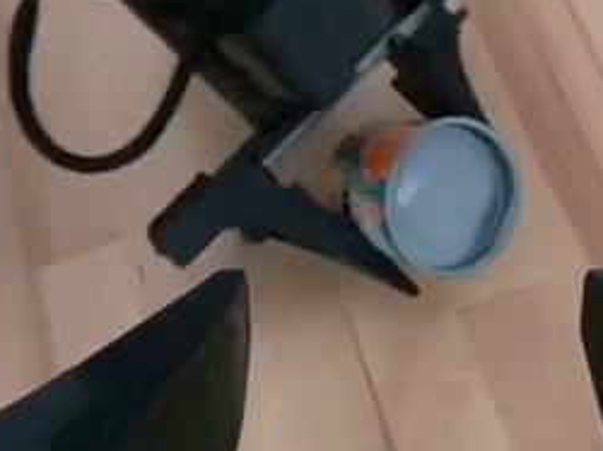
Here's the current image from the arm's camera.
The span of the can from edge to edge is 7 centimetres.
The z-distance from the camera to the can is 31 centimetres.
